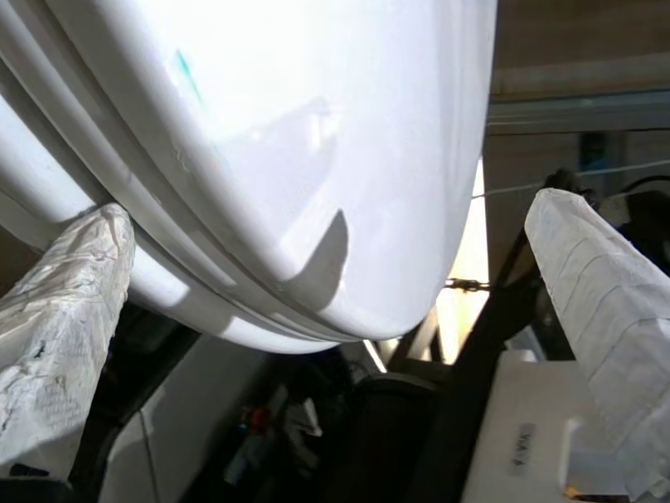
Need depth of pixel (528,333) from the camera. It's about 466 millimetres away.
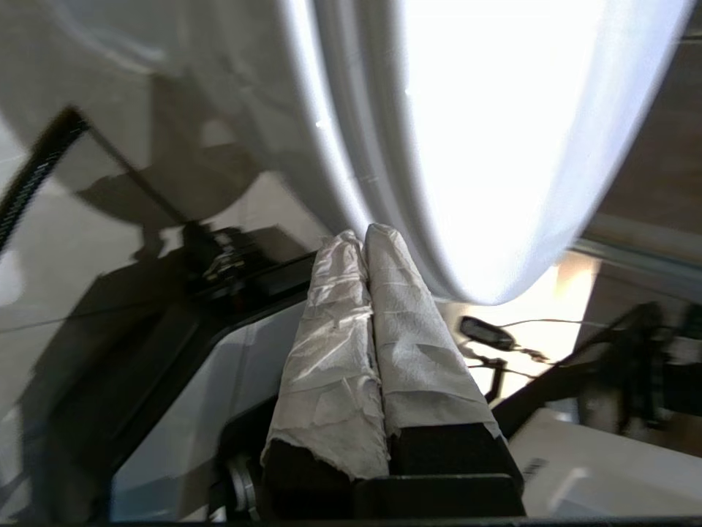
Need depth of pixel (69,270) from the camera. It's about 528 millimetres away.
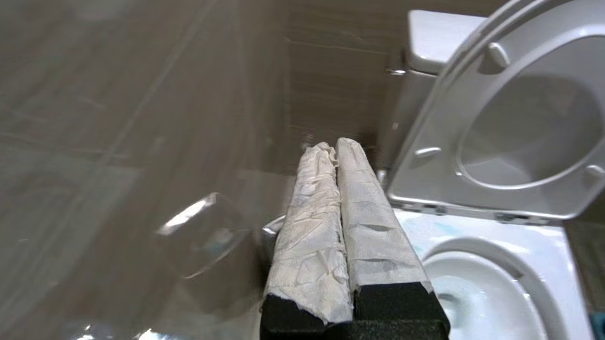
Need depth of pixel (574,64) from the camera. It's about 464 millimetres away.
